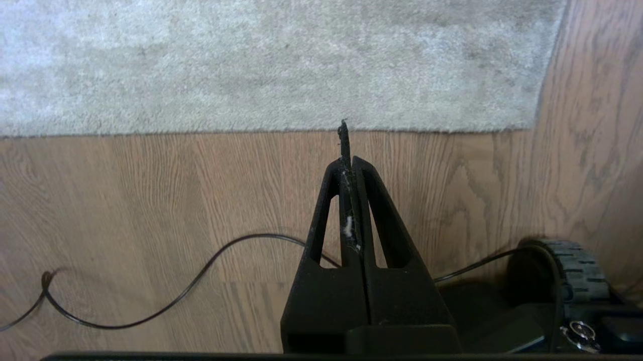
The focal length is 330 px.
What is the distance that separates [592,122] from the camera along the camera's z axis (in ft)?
1.474

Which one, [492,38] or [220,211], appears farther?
[220,211]

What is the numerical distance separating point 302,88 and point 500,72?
0.249 metres

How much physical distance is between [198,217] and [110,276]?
0.761ft

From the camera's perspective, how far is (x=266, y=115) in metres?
0.447

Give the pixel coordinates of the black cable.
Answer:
(156,314)

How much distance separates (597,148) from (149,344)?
861mm

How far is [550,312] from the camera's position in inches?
14.55

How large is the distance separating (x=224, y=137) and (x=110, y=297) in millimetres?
417

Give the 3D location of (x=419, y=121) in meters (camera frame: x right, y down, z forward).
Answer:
(0.129, -0.085, 0.434)

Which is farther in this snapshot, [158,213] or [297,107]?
[158,213]

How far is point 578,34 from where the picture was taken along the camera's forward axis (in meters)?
0.405

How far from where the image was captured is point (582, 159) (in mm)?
472

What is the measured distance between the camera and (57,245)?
0.582m

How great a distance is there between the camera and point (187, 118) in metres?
0.456

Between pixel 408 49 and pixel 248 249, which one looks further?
pixel 248 249

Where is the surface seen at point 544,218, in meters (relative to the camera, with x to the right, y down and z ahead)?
(0.352, 0.054, 0.515)

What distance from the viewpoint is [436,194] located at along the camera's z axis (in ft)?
1.649

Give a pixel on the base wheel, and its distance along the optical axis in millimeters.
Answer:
(572, 271), 424 millimeters
